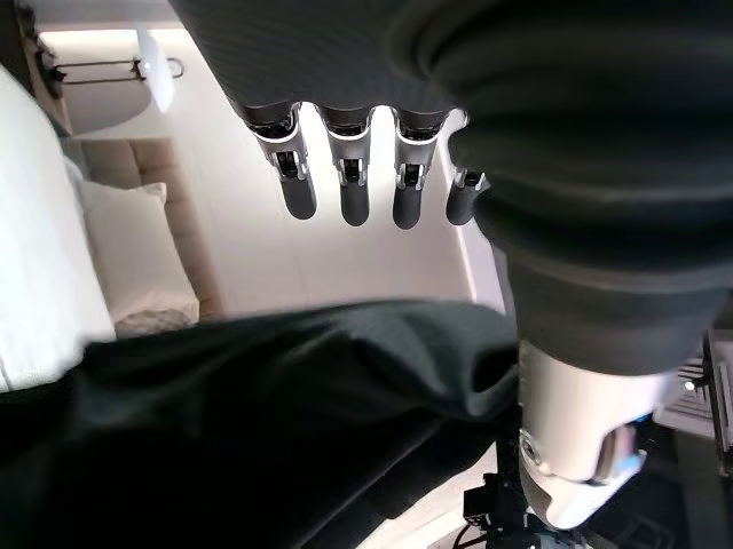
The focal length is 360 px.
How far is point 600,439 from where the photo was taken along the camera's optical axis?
0.067m

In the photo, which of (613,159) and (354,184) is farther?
(354,184)

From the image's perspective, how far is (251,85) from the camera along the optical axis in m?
0.079

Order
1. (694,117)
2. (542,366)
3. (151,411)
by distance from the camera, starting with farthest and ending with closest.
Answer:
(151,411) > (542,366) > (694,117)

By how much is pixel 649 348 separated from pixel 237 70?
0.304 feet

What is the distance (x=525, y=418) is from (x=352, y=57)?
0.270ft

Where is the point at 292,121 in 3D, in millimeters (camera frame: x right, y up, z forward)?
(-26, 55, 114)

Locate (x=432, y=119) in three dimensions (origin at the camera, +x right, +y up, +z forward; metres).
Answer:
(0.019, 0.057, 0.117)

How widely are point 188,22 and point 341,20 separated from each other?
32mm

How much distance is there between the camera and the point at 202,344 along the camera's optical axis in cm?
21.2

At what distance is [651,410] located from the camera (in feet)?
0.205

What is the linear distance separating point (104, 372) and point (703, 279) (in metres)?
0.206

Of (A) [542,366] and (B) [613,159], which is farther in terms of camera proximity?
(A) [542,366]

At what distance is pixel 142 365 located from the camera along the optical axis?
19.7cm

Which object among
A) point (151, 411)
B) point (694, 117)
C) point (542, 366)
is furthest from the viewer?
point (151, 411)

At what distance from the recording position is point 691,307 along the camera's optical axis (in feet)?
0.161

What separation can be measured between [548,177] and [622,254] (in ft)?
0.049

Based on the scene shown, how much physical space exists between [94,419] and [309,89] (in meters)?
0.158

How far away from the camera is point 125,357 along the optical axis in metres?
0.175

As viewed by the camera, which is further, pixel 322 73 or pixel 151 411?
pixel 151 411

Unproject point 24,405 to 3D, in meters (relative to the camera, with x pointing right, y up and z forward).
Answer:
(-0.138, -0.044, 0.137)

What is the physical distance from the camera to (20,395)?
142mm

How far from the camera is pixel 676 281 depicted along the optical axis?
4.8 cm
